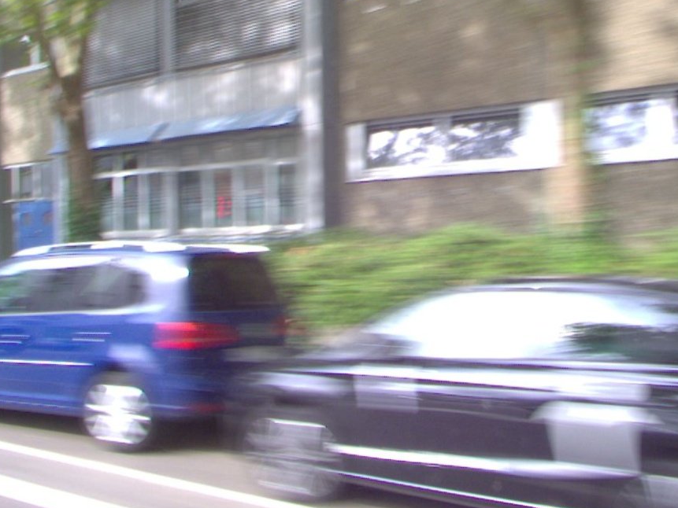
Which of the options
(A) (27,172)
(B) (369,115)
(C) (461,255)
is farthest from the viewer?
(A) (27,172)

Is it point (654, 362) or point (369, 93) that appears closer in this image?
point (654, 362)

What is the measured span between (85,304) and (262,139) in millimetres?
11959

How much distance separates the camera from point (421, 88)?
15.4 meters

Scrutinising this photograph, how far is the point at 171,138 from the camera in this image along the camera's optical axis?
18390mm

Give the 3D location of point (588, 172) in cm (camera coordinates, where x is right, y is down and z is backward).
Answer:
(306, -96, -921)

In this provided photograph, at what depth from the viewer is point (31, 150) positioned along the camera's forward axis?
23598mm

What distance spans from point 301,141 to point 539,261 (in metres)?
8.17

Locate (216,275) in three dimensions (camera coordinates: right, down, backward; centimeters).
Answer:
(-116, 20, -763)

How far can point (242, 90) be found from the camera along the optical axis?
1752 cm

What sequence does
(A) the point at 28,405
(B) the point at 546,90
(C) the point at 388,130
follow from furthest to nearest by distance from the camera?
(C) the point at 388,130 > (B) the point at 546,90 > (A) the point at 28,405

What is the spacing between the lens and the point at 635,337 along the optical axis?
13.0 ft

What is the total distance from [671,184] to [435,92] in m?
4.97

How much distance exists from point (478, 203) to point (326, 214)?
11.3 ft

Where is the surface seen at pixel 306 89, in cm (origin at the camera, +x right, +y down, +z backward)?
(-64, -334, -1646)

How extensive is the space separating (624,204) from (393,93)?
17.5 feet

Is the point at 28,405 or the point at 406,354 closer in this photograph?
the point at 406,354

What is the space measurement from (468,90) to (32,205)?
14649 mm

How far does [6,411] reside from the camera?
8295 mm

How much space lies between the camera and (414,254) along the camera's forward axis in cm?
1009

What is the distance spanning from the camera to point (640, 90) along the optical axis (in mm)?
12820

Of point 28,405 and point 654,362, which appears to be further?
point 28,405

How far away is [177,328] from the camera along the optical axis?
6.24 metres
